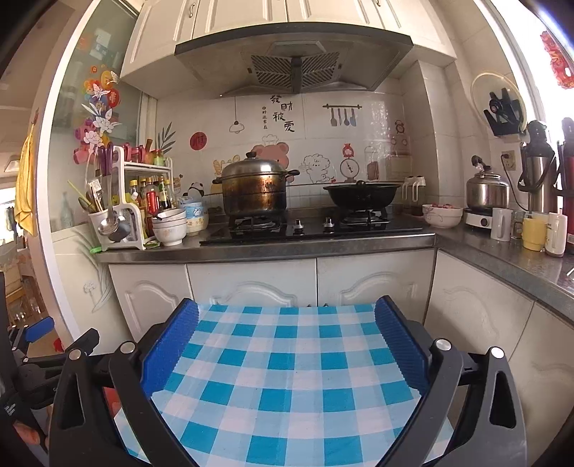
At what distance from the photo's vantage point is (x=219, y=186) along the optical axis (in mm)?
1118

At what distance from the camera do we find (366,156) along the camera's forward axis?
1065 mm

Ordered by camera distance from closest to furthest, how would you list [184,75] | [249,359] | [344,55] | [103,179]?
[249,359] → [103,179] → [344,55] → [184,75]

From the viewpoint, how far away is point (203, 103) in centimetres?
101.2

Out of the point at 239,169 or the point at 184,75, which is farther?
the point at 184,75

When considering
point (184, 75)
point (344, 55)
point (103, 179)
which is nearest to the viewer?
point (103, 179)

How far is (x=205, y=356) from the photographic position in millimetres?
437

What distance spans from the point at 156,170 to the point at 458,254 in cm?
119.1

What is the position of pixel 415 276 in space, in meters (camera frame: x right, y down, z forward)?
(0.427, 0.130, 0.648)

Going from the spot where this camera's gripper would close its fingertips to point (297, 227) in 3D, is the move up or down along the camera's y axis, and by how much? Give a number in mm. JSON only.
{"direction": "up", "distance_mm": 69}

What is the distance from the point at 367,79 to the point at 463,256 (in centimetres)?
95.1

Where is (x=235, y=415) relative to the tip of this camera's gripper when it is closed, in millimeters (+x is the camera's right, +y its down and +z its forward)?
(-93, 269, 152)

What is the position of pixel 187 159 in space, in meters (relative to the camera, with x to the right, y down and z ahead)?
(-0.566, -0.436, 1.087)

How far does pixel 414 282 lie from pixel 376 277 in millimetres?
152

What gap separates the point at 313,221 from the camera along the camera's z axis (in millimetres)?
899

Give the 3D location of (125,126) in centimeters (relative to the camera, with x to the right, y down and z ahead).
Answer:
(-86.1, -58.7, 81.3)

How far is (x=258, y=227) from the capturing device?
2.669 ft

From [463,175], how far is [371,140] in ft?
1.73

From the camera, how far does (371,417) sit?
0.26 meters

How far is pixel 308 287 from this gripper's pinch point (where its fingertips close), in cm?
54.8

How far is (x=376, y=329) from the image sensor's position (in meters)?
0.51

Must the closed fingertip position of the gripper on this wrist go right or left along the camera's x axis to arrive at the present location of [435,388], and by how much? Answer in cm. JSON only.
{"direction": "right", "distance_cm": 4.6}

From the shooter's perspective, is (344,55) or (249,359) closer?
(249,359)

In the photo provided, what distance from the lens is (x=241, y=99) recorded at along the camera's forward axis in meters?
1.01

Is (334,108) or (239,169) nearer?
(239,169)

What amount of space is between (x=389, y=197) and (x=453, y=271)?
37.3 centimetres

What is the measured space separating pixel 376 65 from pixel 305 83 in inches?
14.60
